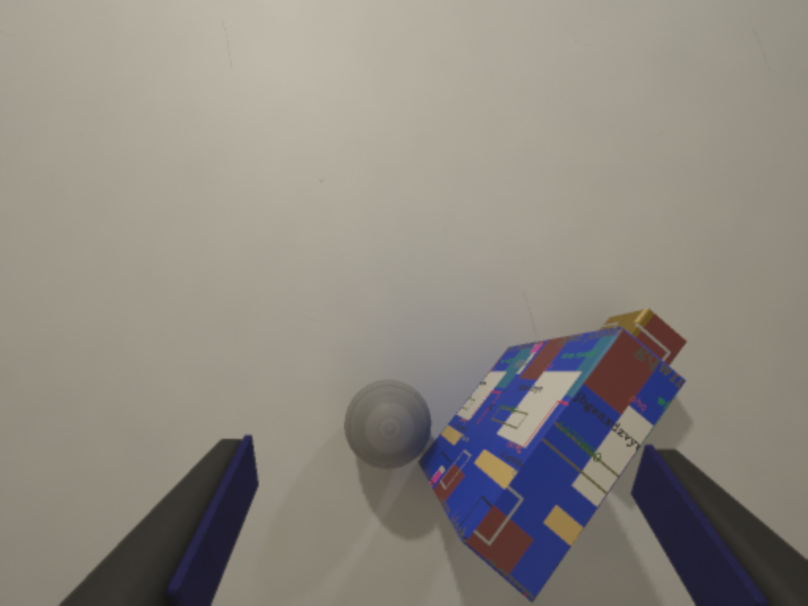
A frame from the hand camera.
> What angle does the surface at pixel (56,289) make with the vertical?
90°
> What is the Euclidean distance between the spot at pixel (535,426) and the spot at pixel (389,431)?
8 cm
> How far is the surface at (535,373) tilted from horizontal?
90°
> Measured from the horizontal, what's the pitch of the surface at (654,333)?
0°
